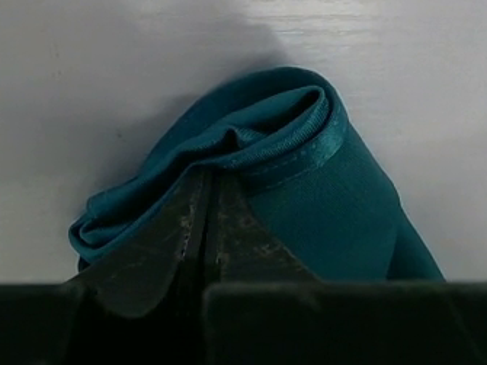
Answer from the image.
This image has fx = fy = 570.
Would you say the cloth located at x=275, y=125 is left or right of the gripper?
right
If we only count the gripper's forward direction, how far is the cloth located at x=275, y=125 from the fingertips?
approx. 0.5 inches
